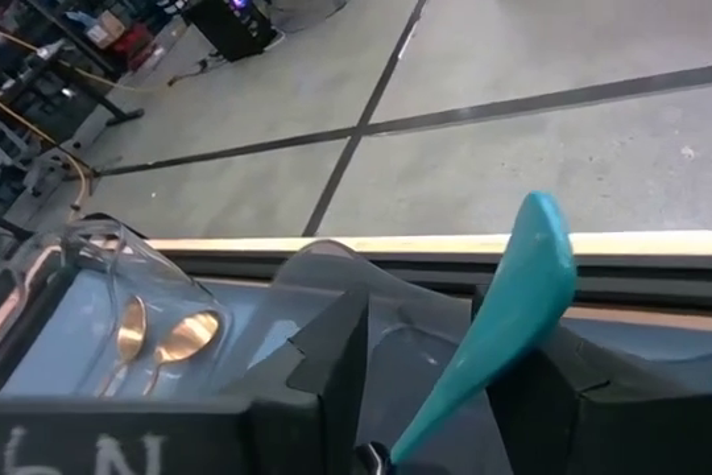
Q1. After a pan to centre the gold spoon at (190, 335) that stops halfway, on which side of centre does the gold spoon at (190, 335) remain, left or right?
A1. left

Q2. First claim: the teal-handled spoon at (533, 284) is closer to the camera than the gold spoon at (190, 335). Second claim: the gold spoon at (190, 335) is closer to the camera than the teal-handled spoon at (533, 284). Which should be rejected, the first claim or the second claim?
A2. the second claim

Q3. If I'm looking into the lens and want the teal-handled spoon at (533, 284) moved next to the gold spoon at (190, 335), do I move it to my right or left?
A3. right

Q4. If the teal-handled spoon at (533, 284) and the gold spoon at (190, 335) swapped places, would the teal-handled spoon at (533, 284) end up farther from the camera than it is now?
A4. yes

